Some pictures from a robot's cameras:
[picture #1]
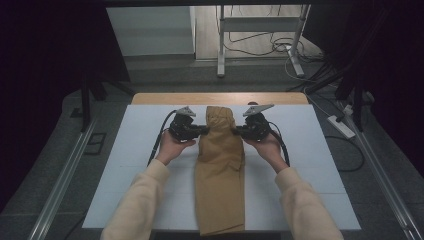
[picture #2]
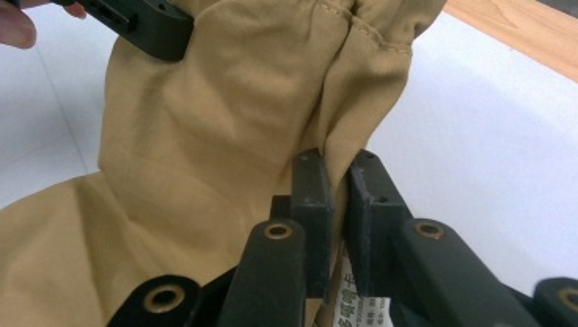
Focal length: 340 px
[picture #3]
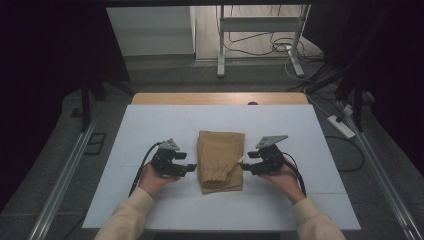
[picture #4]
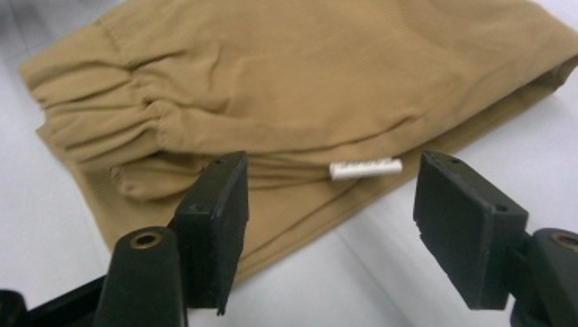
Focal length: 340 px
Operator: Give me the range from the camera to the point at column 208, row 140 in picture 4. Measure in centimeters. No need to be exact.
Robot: 14
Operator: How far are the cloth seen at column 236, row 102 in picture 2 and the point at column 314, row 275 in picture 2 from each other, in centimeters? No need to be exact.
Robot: 6
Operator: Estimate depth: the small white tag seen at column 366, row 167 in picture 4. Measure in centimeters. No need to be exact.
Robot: 14
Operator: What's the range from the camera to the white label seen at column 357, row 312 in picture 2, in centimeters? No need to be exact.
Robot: 9
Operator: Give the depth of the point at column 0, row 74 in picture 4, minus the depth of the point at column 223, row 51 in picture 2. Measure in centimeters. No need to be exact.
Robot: 13
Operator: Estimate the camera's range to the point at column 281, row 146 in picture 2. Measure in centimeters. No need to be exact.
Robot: 10
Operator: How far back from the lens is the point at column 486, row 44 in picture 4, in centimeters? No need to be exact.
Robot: 16
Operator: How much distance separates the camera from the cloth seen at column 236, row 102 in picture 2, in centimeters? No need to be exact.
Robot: 11
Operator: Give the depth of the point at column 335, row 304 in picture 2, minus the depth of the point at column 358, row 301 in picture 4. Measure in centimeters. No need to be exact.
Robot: -3
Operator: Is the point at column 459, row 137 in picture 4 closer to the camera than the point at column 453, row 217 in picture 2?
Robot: Yep
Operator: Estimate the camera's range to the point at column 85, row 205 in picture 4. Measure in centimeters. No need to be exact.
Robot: 17
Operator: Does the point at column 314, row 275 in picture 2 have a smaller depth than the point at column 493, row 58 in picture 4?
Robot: Yep
